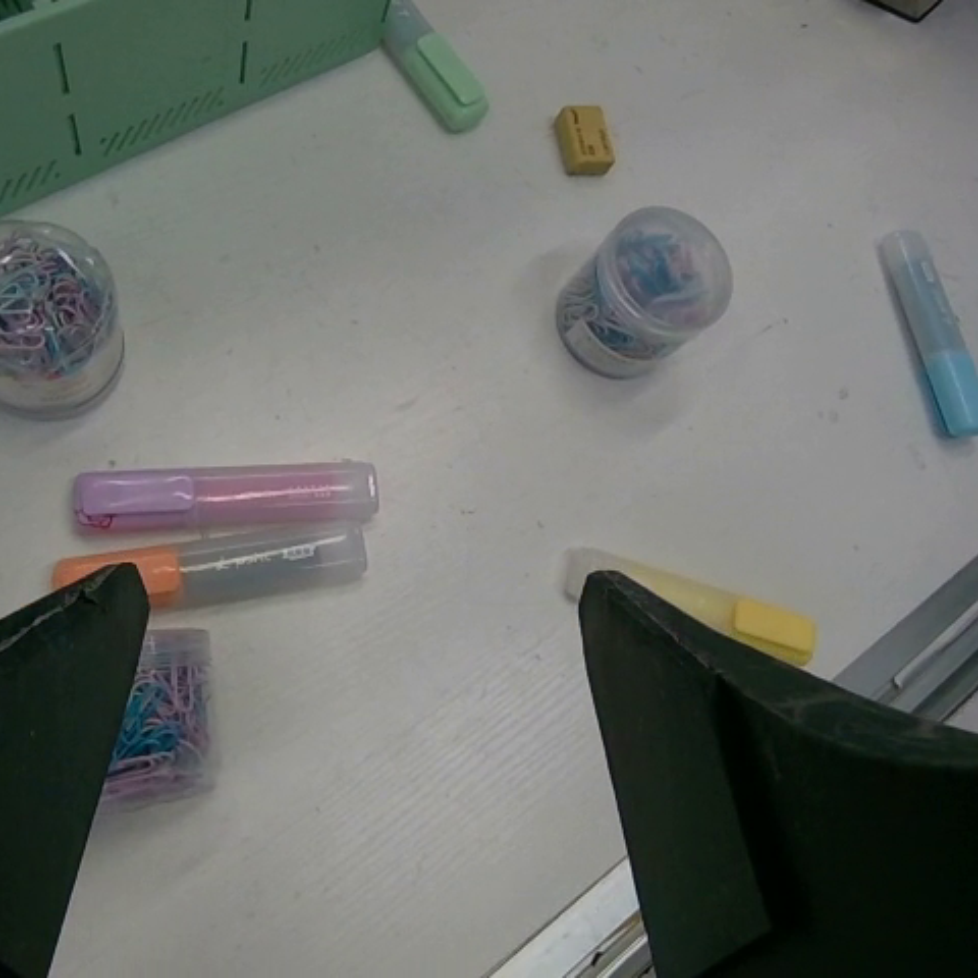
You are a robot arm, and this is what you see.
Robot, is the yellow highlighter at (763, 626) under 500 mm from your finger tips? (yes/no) Yes.
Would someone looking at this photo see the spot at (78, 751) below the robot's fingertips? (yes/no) Yes.
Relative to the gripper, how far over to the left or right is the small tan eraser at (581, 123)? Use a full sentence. The lateral offset of the small tan eraser at (581, 123) from the gripper fingertips is 100 mm to the right.
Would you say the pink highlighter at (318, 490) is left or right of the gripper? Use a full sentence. In the photo, the pink highlighter at (318, 490) is found to the left of the gripper.
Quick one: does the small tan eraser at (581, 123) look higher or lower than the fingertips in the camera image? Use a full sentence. The small tan eraser at (581, 123) is higher in the camera image.
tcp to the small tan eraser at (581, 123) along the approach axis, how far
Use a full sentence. The small tan eraser at (581, 123) lies ahead of the gripper tips, along the gripper axis, by 315 mm.
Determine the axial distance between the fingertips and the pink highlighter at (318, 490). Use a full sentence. The remaining forward travel before the fingers are even with the pink highlighter at (318, 490) is 122 mm.
